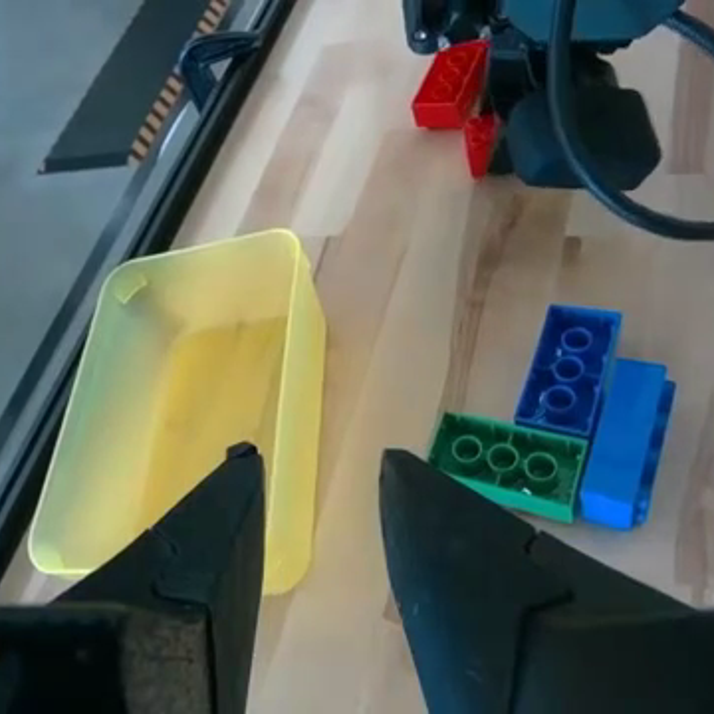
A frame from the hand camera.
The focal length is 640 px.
- Sweeping upward from the bottom border of the picture, would the green block @ (518,463) be reached before the red block @ (486,131)?
- Yes
- To drag the blue block @ (619,478) toward the middle of the image, which side of it do you hold, left or right?
- Left
- After exchanging the two side halves of this picture, would the right half contain the blue block @ (619,478)?
- No
